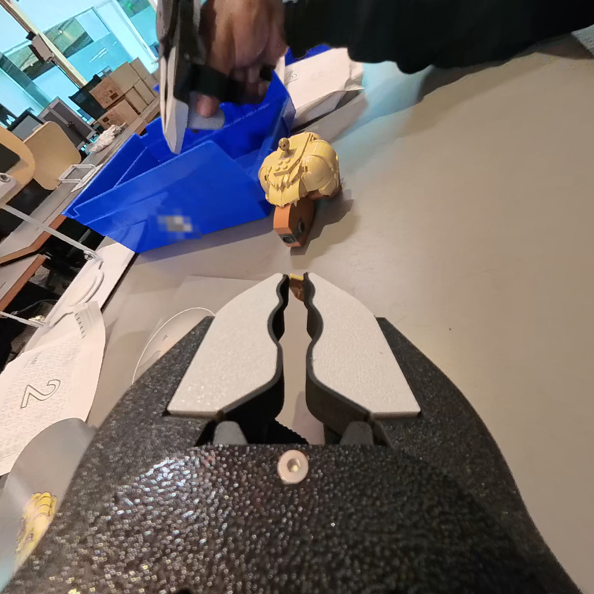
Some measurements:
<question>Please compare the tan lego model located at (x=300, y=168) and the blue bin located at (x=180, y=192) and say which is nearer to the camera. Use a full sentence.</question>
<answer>Of the tan lego model located at (x=300, y=168) and the blue bin located at (x=180, y=192), the camera is closer to the tan lego model.</answer>
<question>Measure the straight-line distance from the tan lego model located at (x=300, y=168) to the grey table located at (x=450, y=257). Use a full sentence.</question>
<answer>From the tan lego model located at (x=300, y=168) to the grey table located at (x=450, y=257) it is 0.142 m.</answer>
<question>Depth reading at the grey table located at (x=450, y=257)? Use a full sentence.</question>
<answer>From the viewpoint of this photo, the grey table located at (x=450, y=257) is 0.179 m away.</answer>
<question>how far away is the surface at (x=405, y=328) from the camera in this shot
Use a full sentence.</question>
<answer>The z-distance from the camera to the surface at (x=405, y=328) is 0.167 m.</answer>
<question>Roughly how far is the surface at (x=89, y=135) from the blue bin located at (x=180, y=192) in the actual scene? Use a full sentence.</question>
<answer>The distance separating the surface at (x=89, y=135) and the blue bin located at (x=180, y=192) is roughly 2.964 m.</answer>
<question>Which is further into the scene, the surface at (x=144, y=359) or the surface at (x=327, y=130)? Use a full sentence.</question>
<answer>Looking at the surface at (x=144, y=359) and the surface at (x=327, y=130), the one further back is the surface at (x=327, y=130).</answer>
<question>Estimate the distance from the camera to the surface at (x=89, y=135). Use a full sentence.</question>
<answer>The depth of the surface at (x=89, y=135) is 2.262 m.</answer>
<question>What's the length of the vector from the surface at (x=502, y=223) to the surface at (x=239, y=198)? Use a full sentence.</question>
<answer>The straight-line distance between the surface at (x=502, y=223) and the surface at (x=239, y=198) is 0.244 m.</answer>
